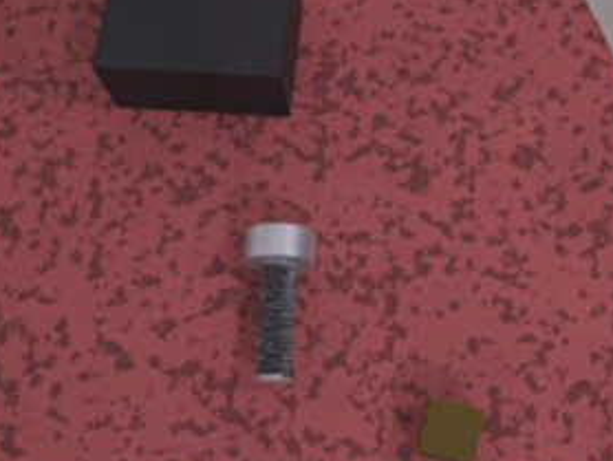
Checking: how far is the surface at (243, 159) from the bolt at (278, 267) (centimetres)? 8.2cm
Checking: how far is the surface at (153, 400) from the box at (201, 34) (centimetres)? 19.8cm
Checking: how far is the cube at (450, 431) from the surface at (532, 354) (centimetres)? 6.7cm
